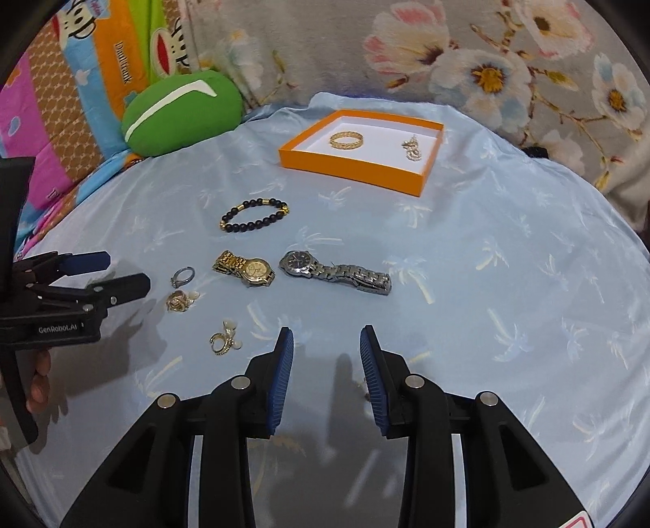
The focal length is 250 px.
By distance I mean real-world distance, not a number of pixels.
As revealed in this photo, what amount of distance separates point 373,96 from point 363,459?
1.992 ft

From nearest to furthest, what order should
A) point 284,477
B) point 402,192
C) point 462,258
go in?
point 284,477
point 462,258
point 402,192

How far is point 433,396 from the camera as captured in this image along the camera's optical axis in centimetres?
6.8

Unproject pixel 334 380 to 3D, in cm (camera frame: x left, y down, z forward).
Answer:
(-0.5, 6.3, 13.8)

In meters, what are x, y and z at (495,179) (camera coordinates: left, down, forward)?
(-0.250, -0.138, 0.293)

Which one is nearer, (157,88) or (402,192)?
(402,192)

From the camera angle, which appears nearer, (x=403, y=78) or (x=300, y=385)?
(x=300, y=385)

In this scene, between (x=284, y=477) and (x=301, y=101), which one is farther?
(x=301, y=101)

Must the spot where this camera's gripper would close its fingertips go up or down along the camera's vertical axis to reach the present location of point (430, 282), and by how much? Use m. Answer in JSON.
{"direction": "up", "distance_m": 0.029}

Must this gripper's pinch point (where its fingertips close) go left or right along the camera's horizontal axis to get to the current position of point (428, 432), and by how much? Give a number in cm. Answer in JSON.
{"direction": "right", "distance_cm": 2.6}

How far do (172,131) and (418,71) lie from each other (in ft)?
1.908

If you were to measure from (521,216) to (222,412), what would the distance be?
36.8 cm

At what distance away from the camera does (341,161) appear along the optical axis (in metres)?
0.292

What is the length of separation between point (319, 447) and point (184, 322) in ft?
0.426

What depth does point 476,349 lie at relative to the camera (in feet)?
0.473

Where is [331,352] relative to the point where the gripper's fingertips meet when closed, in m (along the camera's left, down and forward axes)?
(-0.002, 0.013, 0.022)

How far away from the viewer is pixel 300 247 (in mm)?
220

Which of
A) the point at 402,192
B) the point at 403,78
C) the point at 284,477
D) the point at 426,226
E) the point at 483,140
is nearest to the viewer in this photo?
the point at 284,477

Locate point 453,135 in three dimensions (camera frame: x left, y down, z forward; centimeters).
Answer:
(-22.7, -24.7, 36.2)

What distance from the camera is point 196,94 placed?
46.9 centimetres

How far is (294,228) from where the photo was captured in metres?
0.238

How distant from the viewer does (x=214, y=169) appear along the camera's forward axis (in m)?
0.360

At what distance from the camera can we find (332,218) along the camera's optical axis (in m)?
0.248

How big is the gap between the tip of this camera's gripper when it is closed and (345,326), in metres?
0.036

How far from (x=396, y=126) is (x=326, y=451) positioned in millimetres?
484

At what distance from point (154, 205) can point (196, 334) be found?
255mm

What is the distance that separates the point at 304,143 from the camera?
369 mm
